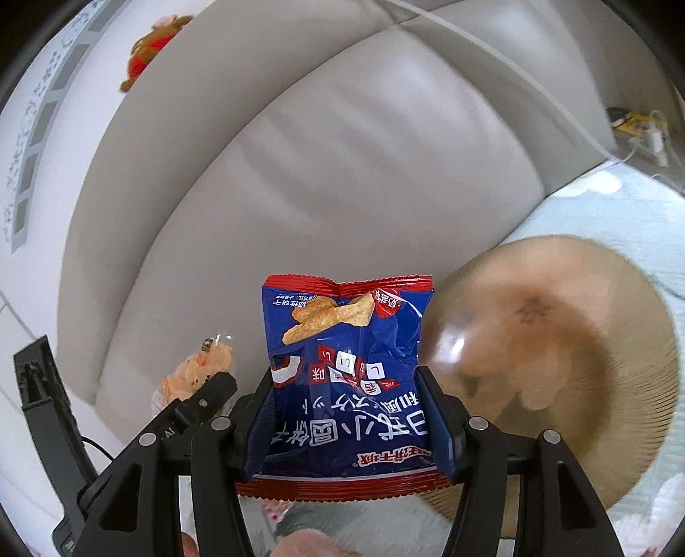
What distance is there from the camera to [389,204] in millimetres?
271

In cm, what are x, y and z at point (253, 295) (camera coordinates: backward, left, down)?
(-31.0, 11.0, -0.4)

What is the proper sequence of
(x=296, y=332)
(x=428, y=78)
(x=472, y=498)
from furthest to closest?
(x=428, y=78)
(x=296, y=332)
(x=472, y=498)

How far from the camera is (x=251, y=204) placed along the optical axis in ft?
0.91

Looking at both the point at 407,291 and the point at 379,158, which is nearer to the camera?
the point at 407,291

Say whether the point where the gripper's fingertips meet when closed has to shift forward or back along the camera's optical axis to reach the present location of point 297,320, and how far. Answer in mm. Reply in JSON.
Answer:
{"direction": "back", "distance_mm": 30}

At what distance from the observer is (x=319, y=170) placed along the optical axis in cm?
26.2

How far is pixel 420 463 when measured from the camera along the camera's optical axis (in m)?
0.07

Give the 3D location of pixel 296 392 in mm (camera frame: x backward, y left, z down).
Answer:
(-90, 17, 34)

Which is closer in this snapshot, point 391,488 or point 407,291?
point 391,488

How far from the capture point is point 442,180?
10.48 inches

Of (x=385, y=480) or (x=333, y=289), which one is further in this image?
(x=333, y=289)

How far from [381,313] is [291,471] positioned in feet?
0.22

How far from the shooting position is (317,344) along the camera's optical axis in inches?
3.80

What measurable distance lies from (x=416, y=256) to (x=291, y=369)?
236 millimetres

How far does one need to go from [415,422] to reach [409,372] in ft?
0.07

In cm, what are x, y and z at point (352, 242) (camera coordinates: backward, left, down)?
(-28.3, -0.8, -6.1)

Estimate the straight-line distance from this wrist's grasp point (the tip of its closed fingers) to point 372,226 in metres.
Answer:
0.19

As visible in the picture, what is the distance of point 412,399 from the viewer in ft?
0.29

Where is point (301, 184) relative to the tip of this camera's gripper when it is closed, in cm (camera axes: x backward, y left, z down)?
(-13.9, 4.8, -16.1)

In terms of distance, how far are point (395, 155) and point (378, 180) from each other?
0.119ft

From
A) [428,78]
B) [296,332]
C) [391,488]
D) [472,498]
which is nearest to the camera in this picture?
[472,498]

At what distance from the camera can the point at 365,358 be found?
9.7 cm

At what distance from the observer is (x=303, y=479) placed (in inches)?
2.84

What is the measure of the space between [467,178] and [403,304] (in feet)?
0.82

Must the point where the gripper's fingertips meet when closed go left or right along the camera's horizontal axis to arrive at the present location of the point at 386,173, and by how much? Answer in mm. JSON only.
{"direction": "right", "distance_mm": 44}

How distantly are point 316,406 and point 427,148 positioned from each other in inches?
11.29
